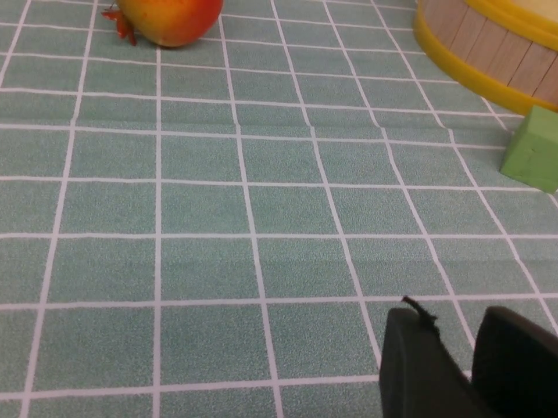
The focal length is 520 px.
I'd like the distance from the camera to pixel (9, 256). 22.8 centimetres
Q: distance between pixel (499, 214) and pixel (261, 126)? 14.7 centimetres
Work out which of pixel (328, 370) and pixel (261, 126) is closer to the camera. pixel (328, 370)
